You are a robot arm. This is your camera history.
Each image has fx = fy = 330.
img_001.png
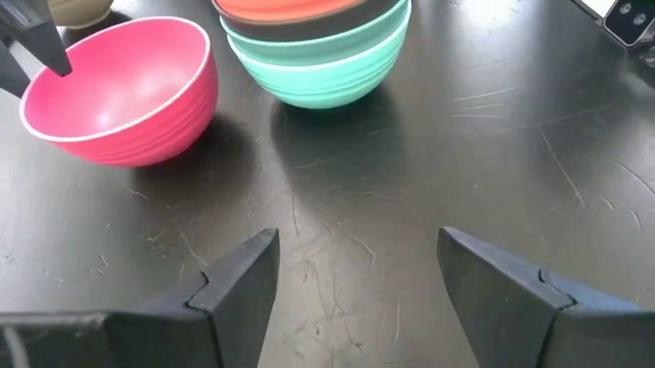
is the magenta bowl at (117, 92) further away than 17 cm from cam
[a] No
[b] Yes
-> b
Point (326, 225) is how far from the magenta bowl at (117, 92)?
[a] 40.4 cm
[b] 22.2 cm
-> b
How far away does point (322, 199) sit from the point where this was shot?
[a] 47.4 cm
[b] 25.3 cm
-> b
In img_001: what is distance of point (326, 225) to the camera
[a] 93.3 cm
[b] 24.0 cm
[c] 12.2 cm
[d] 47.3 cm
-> b
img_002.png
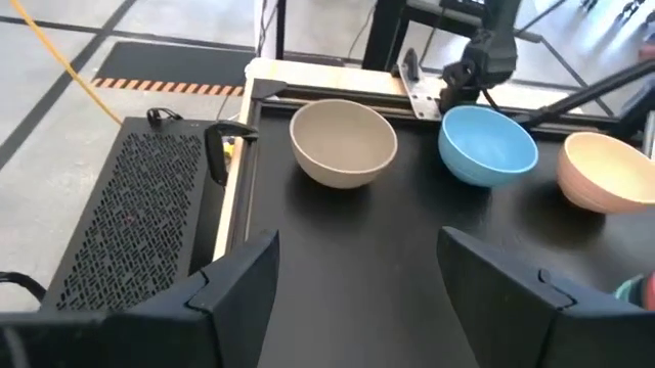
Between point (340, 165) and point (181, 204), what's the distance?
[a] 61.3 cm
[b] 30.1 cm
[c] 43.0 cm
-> c
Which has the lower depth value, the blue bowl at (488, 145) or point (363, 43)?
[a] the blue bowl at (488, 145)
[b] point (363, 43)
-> a
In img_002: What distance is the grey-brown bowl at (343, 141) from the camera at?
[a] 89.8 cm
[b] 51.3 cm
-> b
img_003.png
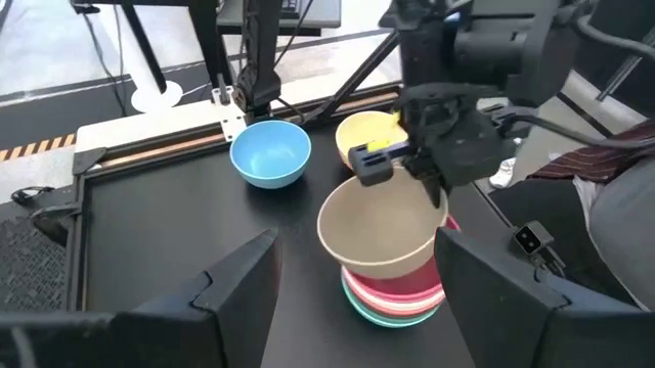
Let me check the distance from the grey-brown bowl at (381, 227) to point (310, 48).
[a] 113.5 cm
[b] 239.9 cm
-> b
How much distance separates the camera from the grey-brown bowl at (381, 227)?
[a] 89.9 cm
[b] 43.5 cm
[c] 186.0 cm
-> b
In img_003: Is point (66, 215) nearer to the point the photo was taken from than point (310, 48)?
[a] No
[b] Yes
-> b
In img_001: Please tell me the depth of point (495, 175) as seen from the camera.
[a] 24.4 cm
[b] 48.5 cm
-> a
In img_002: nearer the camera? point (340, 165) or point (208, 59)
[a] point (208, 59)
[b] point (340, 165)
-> b
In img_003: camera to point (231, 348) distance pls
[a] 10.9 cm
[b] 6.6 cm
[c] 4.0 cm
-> b
